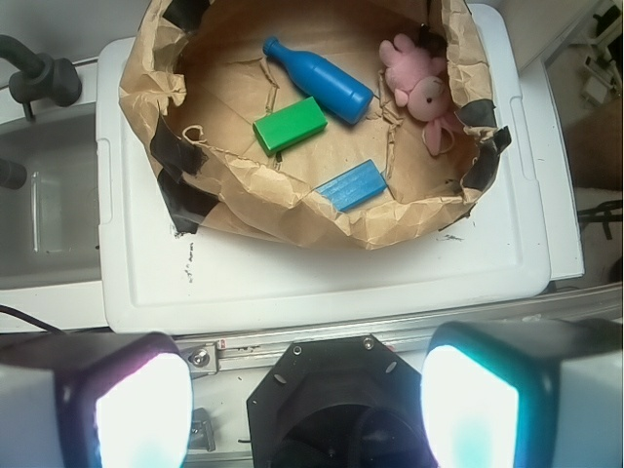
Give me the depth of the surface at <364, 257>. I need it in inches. ~12.2 in
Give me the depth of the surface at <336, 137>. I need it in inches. ~12.1 in
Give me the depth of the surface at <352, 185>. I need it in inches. ~11.3 in
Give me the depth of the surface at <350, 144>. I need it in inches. ~12.1 in
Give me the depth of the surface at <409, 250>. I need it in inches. ~12.2 in
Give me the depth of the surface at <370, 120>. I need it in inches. ~12.1 in
